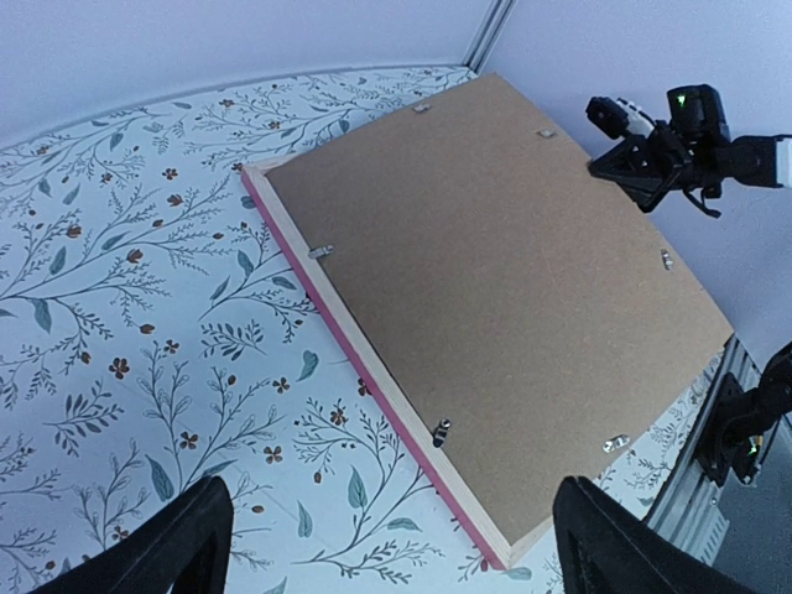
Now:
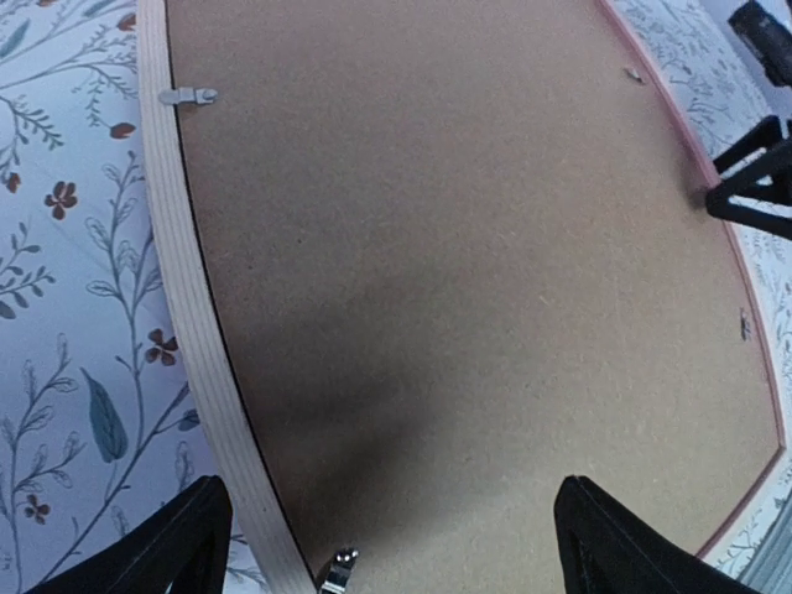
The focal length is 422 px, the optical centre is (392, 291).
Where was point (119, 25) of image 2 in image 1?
[128, 258]
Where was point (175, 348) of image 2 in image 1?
[195, 440]
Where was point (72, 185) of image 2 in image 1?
[124, 360]
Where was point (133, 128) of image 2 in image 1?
[153, 327]
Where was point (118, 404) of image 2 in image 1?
[167, 470]
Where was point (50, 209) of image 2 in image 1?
[113, 373]
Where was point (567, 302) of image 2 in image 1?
[398, 395]
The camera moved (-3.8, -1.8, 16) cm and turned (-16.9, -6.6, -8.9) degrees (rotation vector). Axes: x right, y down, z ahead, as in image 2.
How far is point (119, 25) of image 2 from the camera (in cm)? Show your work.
Same point in image 1: (128, 258)
Lens distortion: too large to triangulate
Depth ~ 15.7 cm
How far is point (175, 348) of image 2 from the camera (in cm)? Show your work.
Same point in image 1: (195, 440)
Lens distortion: too large to triangulate
Depth ~ 13.7 cm
